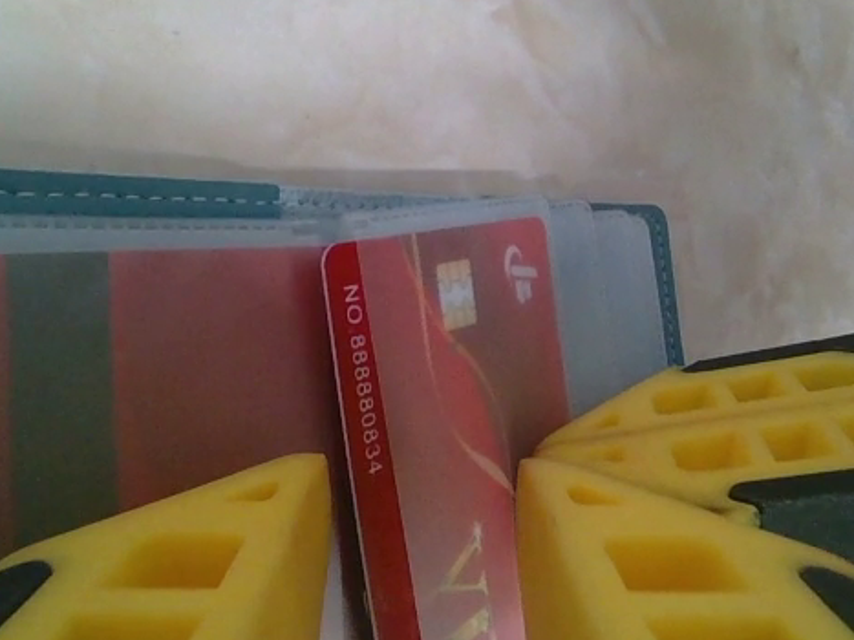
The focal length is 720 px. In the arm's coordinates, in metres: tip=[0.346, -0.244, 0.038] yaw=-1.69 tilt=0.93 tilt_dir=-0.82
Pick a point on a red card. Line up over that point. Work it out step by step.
Red card: at (439, 355)
Spot straight below the gripper: (370, 483)
Offset right in the image ≈ 0.012 m
Offset up in the image ≈ 0.019 m
Image right, in the arm's axes = (cos(yaw), sin(yaw)) = (cos(-1.69), sin(-1.69)) = (-0.119, -0.993)
Image up, in the arm's axes = (-sin(yaw), cos(yaw)) = (0.993, -0.119)
Move = offset right * image right + offset up * image up = 0.012 * (-0.119, -0.993) + 0.019 * (0.993, -0.119) = (0.017, -0.014) m
New position = tip + move = (0.346, -0.244) + (0.017, -0.014) = (0.363, -0.258) m
Distance to move = sqrt(0.017^2 + (-0.014)^2) = 0.022 m
Already lined up (within 0.02 m)? 0.022 >= 0.02, so no
